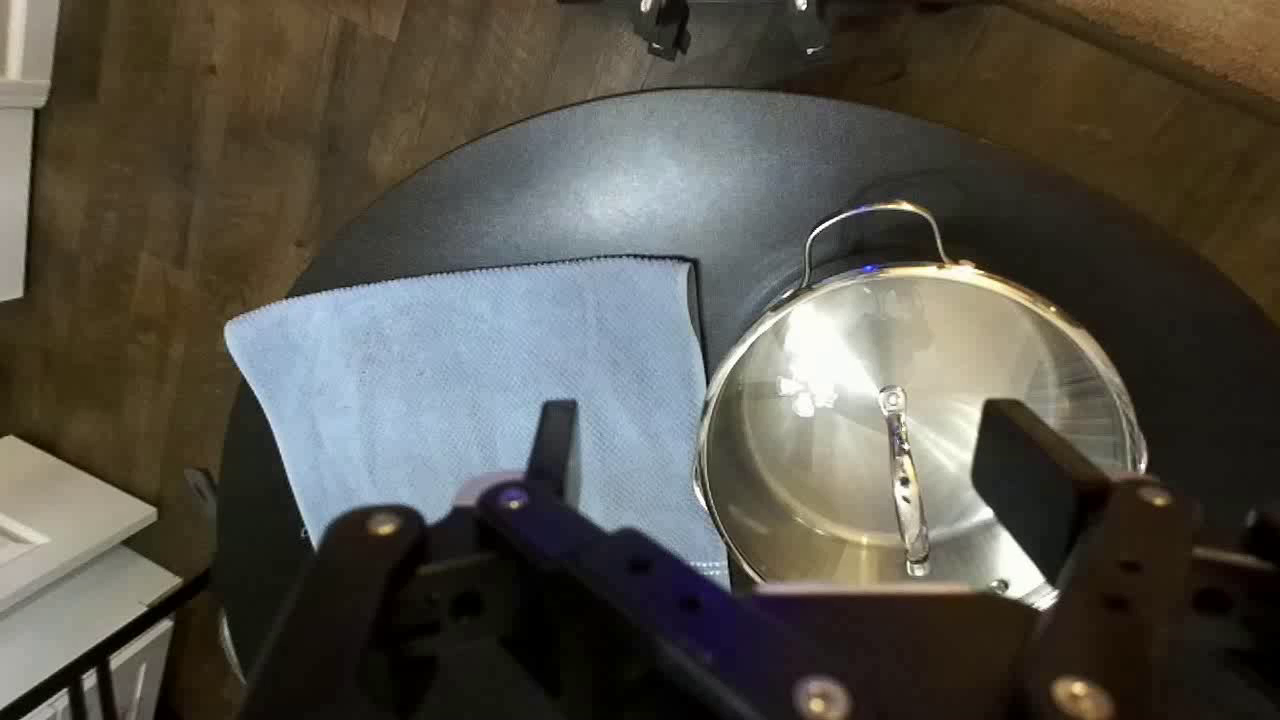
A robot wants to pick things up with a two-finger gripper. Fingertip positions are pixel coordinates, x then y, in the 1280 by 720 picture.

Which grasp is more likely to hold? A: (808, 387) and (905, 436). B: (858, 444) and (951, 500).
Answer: B

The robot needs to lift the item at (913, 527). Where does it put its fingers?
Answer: [[871, 473], [935, 466]]

